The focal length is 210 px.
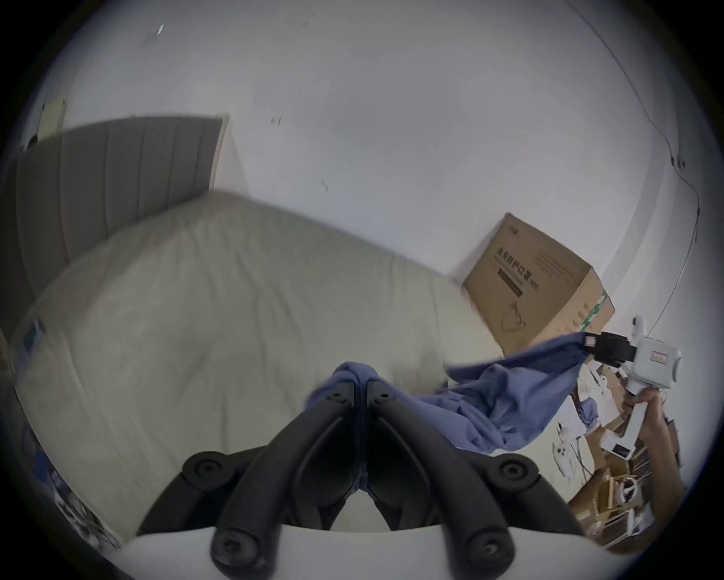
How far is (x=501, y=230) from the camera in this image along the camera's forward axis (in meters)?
0.995

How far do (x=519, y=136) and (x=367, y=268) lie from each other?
3.482ft

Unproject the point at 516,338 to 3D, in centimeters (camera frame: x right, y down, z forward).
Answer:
(62.6, 19.5, 71.6)

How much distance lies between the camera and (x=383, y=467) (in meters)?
0.074

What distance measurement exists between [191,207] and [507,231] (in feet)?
4.849

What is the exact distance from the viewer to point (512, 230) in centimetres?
90.7

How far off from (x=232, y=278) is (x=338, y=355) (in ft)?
1.023

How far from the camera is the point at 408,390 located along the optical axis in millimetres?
422

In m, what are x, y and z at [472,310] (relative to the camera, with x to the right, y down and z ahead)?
(0.522, 0.094, 0.927)

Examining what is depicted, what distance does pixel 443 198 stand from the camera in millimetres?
945

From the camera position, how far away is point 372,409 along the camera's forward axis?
82mm

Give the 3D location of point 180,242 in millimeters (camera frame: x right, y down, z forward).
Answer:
(-519, -137, 460)

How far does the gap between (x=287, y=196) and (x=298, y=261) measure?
1.650ft

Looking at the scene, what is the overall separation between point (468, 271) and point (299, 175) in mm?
1063

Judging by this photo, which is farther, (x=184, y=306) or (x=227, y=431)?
(x=184, y=306)

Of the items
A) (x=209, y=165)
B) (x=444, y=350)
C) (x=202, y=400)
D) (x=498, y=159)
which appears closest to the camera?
(x=202, y=400)

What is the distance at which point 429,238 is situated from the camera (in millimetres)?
1067

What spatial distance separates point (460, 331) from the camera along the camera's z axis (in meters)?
0.720

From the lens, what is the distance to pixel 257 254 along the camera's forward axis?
22.68 inches

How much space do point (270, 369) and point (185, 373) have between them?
151 millimetres

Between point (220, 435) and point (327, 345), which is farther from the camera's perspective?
point (327, 345)

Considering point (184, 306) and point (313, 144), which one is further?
point (313, 144)

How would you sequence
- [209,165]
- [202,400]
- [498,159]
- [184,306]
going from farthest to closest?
[498,159], [209,165], [184,306], [202,400]
